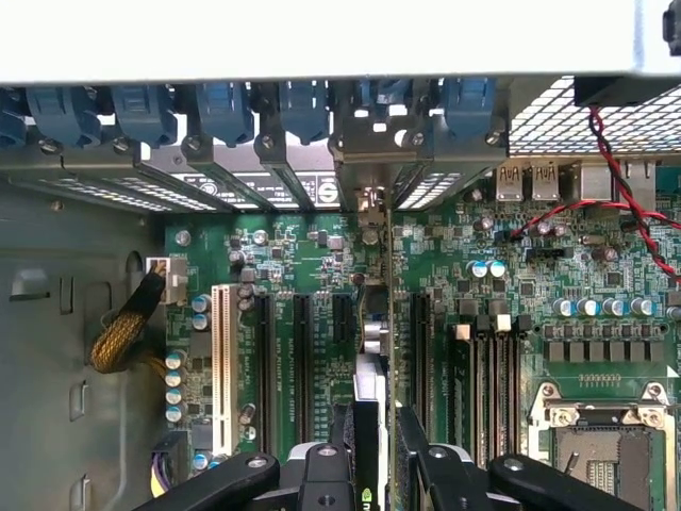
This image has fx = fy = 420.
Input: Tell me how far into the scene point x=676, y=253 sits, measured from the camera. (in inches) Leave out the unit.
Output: 8.6
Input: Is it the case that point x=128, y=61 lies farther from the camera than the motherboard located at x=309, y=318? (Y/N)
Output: N
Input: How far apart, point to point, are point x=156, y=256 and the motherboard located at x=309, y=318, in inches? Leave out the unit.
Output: 3.6
